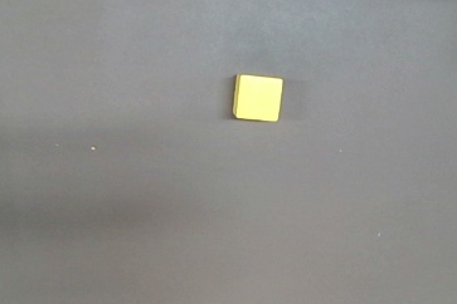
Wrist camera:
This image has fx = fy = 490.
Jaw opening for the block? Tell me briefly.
Just about 0.055m.
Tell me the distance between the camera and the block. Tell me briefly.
The camera is 0.564m from the block.
